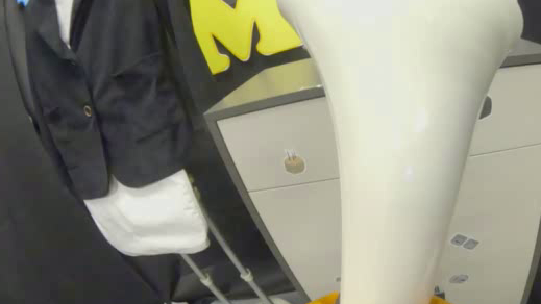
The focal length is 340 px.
is the white shirt located at x=150, y=216 behind the grey drawer cabinet located at x=511, y=179 depth-wise
Answer yes or no.
Yes.
Depth-wise, the black jacket located at x=109, y=64 or point x=251, y=16: which comes first?
The black jacket located at x=109, y=64.
Find how much deeper point x=109, y=214 is than point x=123, y=80 in this image. Give it in centimetres.
Around 2.5cm.
From where the camera sits, does point x=107, y=160 lie nearer than point x=203, y=293? Answer yes or no.
Yes.
how far away is point x=326, y=262 from the camera in this shot
Give it in centimetres.
Around 15.1cm.
What's the camera's distance to point x=440, y=286? Give it in centimetres.
Around 14.6cm.
